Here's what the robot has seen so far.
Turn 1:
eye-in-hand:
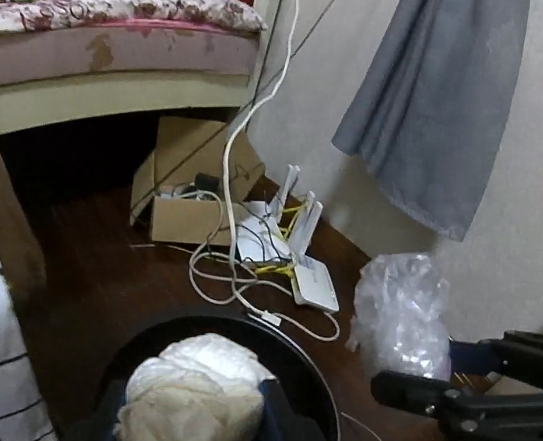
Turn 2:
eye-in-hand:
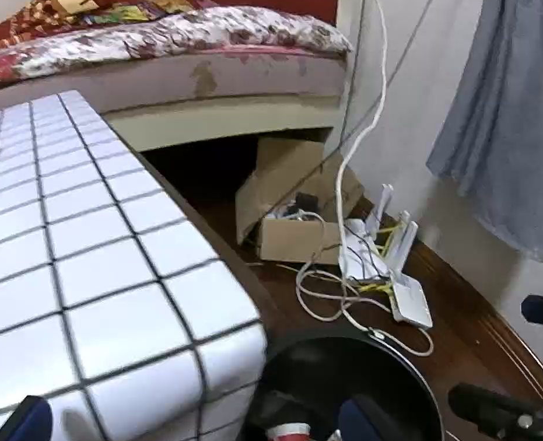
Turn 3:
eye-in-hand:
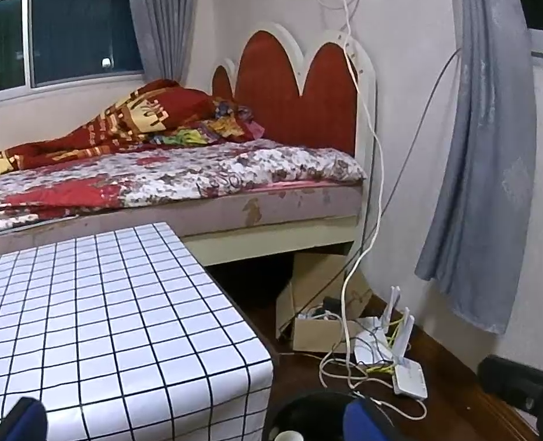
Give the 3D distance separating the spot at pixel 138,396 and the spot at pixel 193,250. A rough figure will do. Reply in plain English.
It's about 67 centimetres.
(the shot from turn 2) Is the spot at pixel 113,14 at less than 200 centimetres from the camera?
yep
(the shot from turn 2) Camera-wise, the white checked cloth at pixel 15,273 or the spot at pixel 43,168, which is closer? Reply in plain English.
The white checked cloth at pixel 15,273 is nearer.
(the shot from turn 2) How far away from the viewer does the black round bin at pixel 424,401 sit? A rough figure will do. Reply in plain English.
The black round bin at pixel 424,401 sits about 35 centimetres away.
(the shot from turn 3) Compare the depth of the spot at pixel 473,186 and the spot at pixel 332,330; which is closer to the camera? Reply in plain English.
The spot at pixel 473,186 is closer to the camera.
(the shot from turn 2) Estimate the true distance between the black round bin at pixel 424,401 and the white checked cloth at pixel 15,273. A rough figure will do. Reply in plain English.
Approximately 41 centimetres.
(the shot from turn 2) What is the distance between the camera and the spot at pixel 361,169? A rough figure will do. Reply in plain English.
Maybe 106 centimetres.
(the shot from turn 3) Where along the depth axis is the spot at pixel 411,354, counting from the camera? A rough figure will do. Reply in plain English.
107 centimetres.
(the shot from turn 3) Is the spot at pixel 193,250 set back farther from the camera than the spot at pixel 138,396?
yep
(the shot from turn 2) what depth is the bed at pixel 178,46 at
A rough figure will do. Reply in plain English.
Depth: 64 centimetres.
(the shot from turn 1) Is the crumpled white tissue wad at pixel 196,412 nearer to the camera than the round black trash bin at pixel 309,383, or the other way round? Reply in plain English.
the crumpled white tissue wad
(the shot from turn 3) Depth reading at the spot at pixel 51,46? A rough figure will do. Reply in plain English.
About 180 centimetres.
